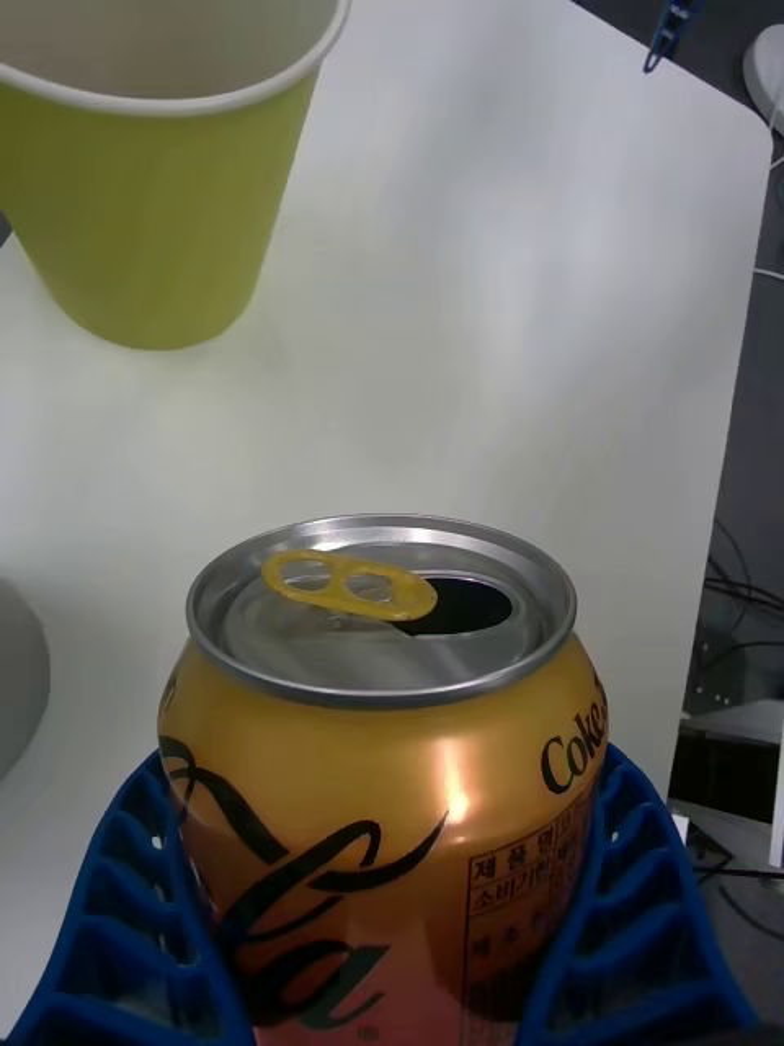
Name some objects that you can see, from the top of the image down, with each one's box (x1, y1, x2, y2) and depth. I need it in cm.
1. green paper cup: [0, 0, 350, 348]; 26.5 cm
2. black cable: [706, 557, 784, 606]; 157.2 cm

